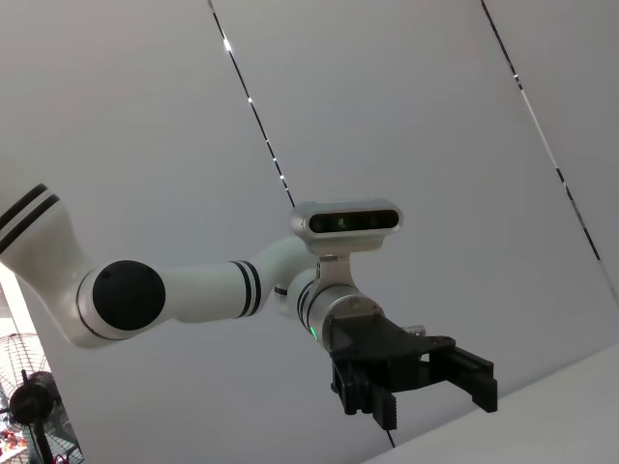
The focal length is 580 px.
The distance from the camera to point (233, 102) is 877 mm.
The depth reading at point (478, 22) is 917 mm.
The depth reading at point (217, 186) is 865 mm.
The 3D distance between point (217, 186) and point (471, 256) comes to 398 mm.
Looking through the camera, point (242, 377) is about 858 mm away.
